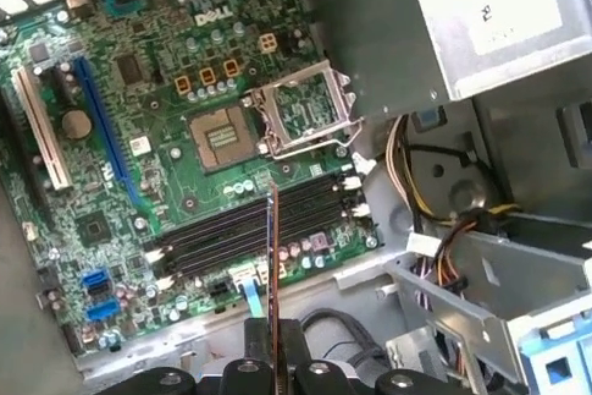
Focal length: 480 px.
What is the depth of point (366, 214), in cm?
36.1
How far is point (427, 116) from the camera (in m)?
0.372
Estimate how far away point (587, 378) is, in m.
0.217
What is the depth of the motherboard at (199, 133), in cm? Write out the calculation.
Actual span ≈ 25.2 cm
Endpoints: (10, 200), (346, 82)
Apparent span = sqrt((346 - 10)^2 + (200 - 82)^2) = 356 px
Depth = focal length * actual span / apparent span = 480 * 25.2 / 356 = 34.0 cm
